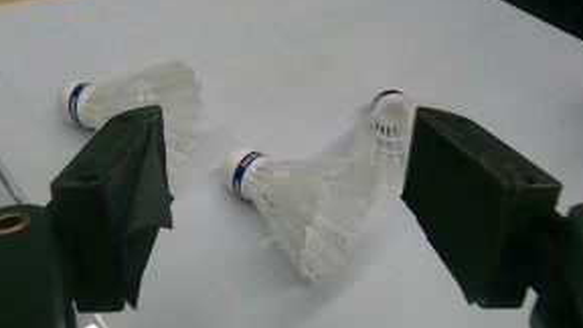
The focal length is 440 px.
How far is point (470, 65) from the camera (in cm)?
39.0
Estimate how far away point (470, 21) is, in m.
0.455
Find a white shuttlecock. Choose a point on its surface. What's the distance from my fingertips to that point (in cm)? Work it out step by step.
Where the fingertips would meet: pixel (285, 149), depth ≈ 10.8 cm
White shuttlecock: pixel (310, 195), depth ≈ 18.6 cm
Forward = object depth − fingertip depth = 18.6 − 10.8 = 7.8 cm
Right of the fingertips ≈ 1.4 cm
Down from the fingertips ≈ 1.6 cm
Distance = √(forward² + right² + down²) = √(7.8² + 1.4² + 1.6²) = 8.1 cm
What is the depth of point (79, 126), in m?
0.261
